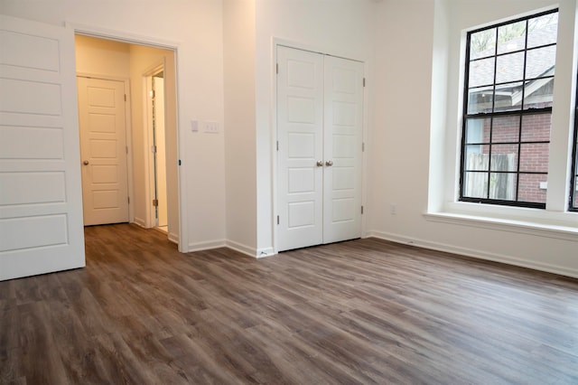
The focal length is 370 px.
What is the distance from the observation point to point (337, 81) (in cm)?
447

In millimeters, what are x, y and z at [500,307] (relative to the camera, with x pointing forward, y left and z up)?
(2584, -1492, -811)

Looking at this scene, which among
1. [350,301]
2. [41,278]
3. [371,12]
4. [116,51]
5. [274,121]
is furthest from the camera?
[116,51]

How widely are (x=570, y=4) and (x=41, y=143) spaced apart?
16.4ft

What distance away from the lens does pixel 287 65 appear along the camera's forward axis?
13.2 ft

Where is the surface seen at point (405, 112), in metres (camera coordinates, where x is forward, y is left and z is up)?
(4.60, -1.46, 1.00)

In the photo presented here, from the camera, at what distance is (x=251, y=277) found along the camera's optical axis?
3273 mm

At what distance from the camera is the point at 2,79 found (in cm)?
301

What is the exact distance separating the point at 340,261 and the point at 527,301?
5.38ft

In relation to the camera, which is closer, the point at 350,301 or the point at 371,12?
the point at 350,301

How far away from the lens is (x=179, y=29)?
394 cm

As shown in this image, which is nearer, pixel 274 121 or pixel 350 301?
pixel 350 301

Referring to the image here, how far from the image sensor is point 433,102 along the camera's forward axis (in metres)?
4.32

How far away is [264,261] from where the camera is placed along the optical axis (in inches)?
149

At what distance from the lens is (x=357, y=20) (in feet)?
15.2

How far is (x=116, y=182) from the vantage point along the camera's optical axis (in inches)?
232

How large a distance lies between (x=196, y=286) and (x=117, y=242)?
2142 mm

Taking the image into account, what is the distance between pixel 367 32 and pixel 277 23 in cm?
143

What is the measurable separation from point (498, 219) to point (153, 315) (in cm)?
355

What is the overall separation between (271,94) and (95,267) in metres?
2.48

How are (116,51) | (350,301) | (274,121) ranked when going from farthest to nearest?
1. (116,51)
2. (274,121)
3. (350,301)

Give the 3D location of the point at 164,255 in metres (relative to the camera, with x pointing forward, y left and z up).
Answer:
(4.04, 1.37, -0.69)

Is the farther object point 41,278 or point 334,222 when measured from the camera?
point 334,222
